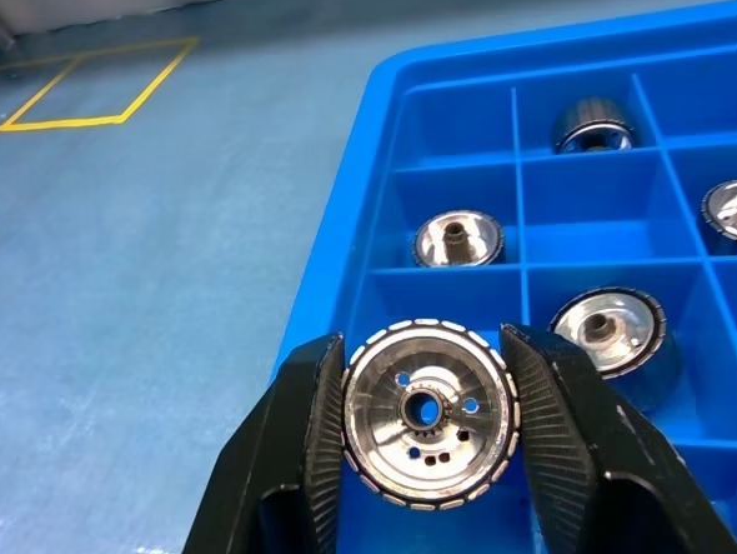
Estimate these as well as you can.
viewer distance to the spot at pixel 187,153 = 36.8 cm
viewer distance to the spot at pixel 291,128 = 35.7 cm
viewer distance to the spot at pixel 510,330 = 10.4 cm
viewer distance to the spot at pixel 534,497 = 8.8 cm
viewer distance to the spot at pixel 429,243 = 19.5 cm
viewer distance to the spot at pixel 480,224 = 19.4 cm
